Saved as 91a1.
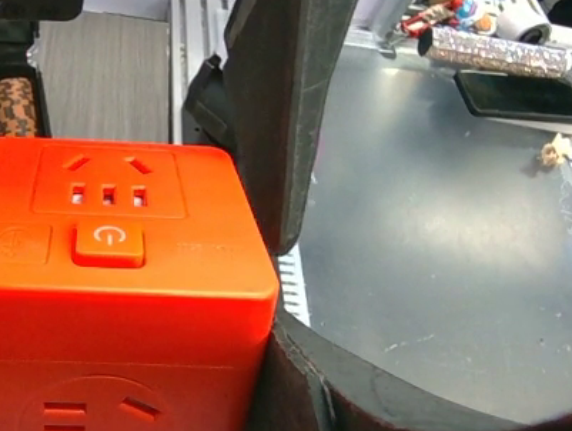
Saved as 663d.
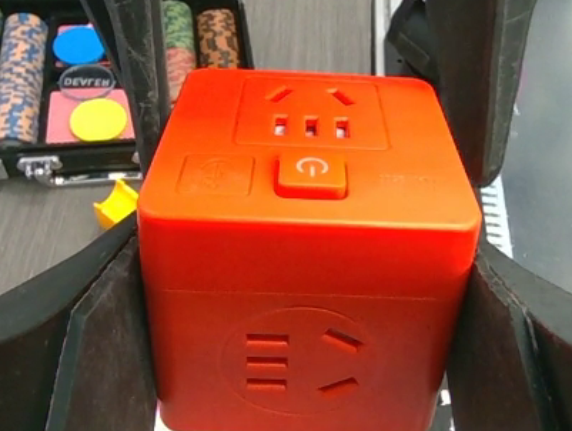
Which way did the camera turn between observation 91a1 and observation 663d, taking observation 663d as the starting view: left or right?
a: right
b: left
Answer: a
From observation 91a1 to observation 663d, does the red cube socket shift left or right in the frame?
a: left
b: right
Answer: b
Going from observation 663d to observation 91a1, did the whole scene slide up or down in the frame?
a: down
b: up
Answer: a
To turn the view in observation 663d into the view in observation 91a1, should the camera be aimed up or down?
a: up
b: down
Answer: a
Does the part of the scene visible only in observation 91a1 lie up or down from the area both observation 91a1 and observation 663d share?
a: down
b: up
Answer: b
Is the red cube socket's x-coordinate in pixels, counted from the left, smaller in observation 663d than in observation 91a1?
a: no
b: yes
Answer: a
